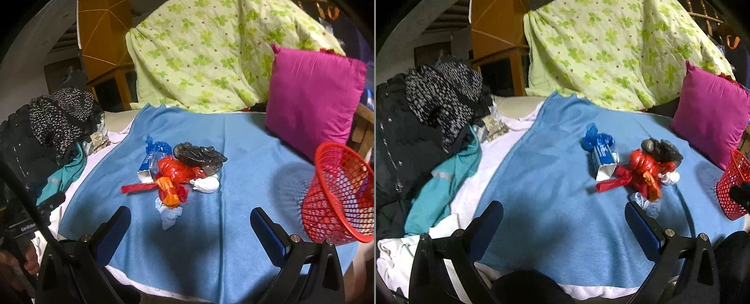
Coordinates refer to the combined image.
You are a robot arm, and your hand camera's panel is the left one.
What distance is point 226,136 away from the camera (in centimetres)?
56.9

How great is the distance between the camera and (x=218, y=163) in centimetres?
30.0

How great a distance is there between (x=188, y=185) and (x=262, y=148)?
0.959 ft

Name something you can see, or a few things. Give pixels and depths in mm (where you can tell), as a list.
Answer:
- magenta cushion [313, 98]
- white wad [206, 184]: 304 mm
- red mesh basket [338, 196]
- red plastic bag [175, 173]: 326 mm
- orange wrapper [169, 192]: 299 mm
- blue blanket [245, 192]: 319 mm

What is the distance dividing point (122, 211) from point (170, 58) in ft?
3.725

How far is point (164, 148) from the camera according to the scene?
0.444m

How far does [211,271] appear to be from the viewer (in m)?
0.198

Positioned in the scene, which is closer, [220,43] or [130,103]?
[220,43]

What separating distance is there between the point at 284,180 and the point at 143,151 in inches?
21.12

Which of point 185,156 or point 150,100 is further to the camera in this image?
point 150,100

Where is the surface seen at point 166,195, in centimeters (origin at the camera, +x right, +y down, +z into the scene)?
(-4.7, 6.4, 29.8)

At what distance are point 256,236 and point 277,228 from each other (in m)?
0.200

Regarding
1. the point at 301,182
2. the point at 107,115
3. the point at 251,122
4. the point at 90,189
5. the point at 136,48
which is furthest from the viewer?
the point at 107,115

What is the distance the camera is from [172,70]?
903mm

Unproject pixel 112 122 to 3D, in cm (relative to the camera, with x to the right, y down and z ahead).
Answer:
(-57.7, -32.8, 94.9)

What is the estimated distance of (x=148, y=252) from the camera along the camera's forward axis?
0.247 m

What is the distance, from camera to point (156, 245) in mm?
259

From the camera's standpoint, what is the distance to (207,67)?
0.852 m
